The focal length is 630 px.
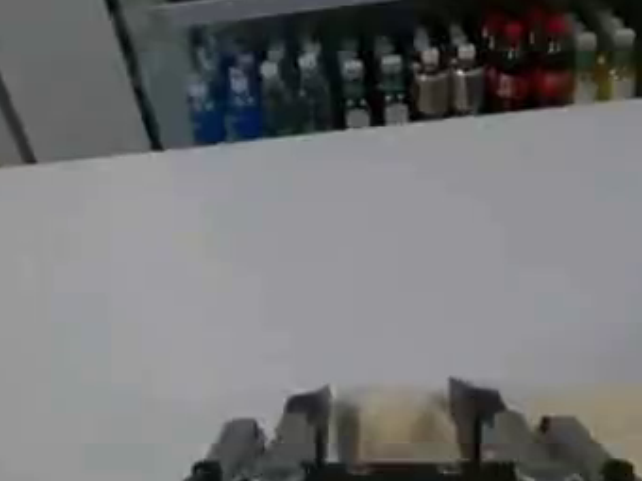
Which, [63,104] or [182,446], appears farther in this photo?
[63,104]

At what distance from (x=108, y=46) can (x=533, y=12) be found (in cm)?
114.5

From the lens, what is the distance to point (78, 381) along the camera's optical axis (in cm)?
26.8

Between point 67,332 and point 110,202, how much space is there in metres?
0.120

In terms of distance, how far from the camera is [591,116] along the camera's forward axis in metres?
0.406

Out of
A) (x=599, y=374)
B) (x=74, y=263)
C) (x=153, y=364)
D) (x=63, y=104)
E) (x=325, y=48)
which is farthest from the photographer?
(x=63, y=104)

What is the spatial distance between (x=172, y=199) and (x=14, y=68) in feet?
5.419

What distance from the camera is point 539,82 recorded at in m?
1.149

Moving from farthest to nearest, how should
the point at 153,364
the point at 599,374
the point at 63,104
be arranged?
the point at 63,104, the point at 153,364, the point at 599,374

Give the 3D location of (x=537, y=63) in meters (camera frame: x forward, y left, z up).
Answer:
(1.136, -0.401, 0.327)

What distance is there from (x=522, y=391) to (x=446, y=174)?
0.558 feet

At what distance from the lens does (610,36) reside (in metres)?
1.134

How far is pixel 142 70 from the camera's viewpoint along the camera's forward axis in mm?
1079

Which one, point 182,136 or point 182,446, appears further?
point 182,136

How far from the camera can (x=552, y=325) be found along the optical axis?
25.7 cm

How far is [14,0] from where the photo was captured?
5.521ft

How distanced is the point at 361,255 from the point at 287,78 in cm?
90.6

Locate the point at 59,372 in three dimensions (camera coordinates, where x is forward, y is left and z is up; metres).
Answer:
(0.274, 0.113, -0.057)

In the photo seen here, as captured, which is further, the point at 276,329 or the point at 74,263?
the point at 74,263

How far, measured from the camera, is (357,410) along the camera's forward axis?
234mm

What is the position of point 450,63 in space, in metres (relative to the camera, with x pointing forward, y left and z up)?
(1.156, -0.242, 0.330)

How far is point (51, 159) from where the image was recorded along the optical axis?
193.8 cm

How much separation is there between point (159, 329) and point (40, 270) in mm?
97
